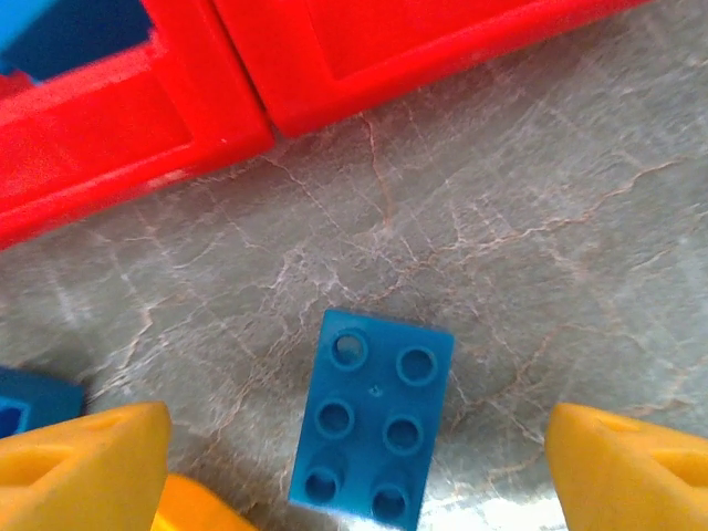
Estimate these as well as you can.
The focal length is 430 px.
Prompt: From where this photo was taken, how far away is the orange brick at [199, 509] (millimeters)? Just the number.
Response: 111

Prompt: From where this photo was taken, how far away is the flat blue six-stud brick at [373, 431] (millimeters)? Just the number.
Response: 101

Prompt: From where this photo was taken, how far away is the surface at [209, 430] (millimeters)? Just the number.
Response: 126

